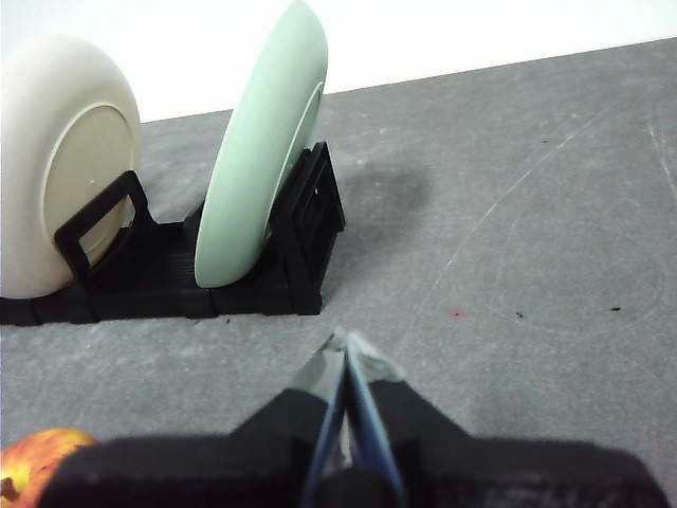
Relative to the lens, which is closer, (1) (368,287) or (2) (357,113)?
(1) (368,287)

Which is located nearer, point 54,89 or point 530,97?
point 54,89

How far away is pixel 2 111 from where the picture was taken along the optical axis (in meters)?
0.27

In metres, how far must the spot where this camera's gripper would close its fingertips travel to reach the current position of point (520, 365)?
0.16

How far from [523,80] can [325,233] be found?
40.5cm

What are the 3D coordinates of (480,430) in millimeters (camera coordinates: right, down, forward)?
(65, 86, 232)

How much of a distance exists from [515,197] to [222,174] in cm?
25.8

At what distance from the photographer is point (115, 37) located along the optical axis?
2.470ft

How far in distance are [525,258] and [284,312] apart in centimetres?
17.1

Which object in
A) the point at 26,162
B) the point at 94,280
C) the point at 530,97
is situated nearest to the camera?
the point at 26,162

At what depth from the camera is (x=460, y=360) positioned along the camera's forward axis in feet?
0.89

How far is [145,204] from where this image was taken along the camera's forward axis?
1.423ft

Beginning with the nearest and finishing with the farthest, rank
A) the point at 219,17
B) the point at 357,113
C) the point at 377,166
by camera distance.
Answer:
the point at 377,166 < the point at 357,113 < the point at 219,17

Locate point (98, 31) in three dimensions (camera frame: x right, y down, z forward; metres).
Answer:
(-0.389, -0.347, 0.750)

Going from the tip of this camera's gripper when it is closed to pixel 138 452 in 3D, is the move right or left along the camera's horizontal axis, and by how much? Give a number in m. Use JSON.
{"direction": "left", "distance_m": 0.024}

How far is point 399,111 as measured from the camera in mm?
623

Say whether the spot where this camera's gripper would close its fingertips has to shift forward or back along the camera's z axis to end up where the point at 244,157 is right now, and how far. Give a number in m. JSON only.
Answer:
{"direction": "forward", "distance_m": 0.104}

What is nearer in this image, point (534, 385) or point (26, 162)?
point (534, 385)

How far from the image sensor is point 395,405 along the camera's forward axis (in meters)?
0.09

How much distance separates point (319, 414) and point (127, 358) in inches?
11.25

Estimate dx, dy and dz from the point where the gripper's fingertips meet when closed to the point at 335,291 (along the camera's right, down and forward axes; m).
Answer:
(-0.008, 0.002, 0.211)

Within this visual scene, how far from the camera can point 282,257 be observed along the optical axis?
304 millimetres

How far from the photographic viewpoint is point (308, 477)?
0.07 meters

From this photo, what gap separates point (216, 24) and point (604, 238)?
2.095 feet

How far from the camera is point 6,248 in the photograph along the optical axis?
0.980 ft

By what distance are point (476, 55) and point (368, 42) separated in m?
0.16

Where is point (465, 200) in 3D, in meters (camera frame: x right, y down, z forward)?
(0.102, -0.045, 0.410)
